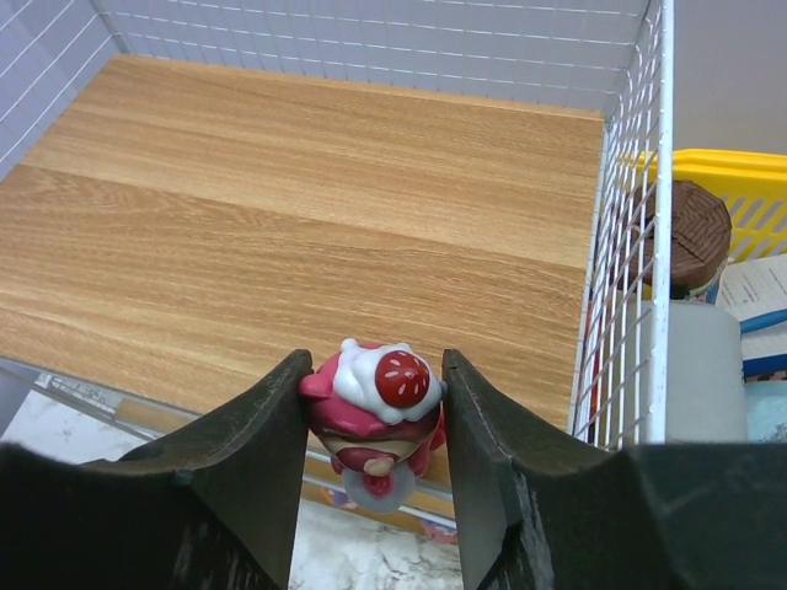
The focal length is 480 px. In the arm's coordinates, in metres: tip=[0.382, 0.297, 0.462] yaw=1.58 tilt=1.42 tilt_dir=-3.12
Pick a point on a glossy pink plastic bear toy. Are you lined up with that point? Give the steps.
Glossy pink plastic bear toy: pixel (373, 398)
Going straight down, the gripper lands at: (377, 361)
Error right in the image ≈ 0.001 m
Error up in the image ≈ -0.018 m
Image right, in the arm's axes = (cos(yaw), sin(yaw)) = (cos(1.58), sin(1.58)) = (-0.009, 1.000)
Image up, in the arm's axes = (-sin(yaw), cos(yaw)) = (-1.000, -0.009)
Move = error right * image right + error up * image up = 0.001 * (-0.009, 1.000) + (-0.018) * (-1.000, -0.009) = (0.018, 0.001) m
New position = tip + move = (0.382, 0.297) + (0.018, 0.001) = (0.400, 0.298) m
Distance to move = sqrt(0.018^2 + 0.001^2) = 0.018 m
Lined up (within 0.02 m)? 0.018 < 0.02, so yes
